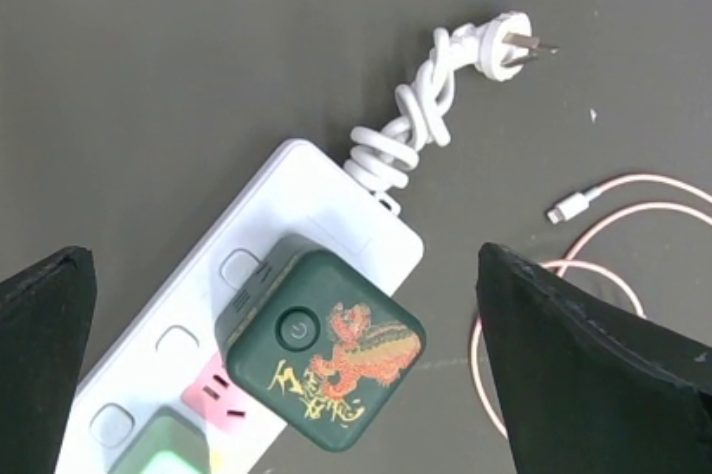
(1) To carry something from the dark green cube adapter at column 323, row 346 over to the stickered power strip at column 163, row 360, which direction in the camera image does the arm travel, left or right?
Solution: left
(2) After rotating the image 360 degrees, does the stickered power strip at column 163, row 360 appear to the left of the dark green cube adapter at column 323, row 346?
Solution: yes
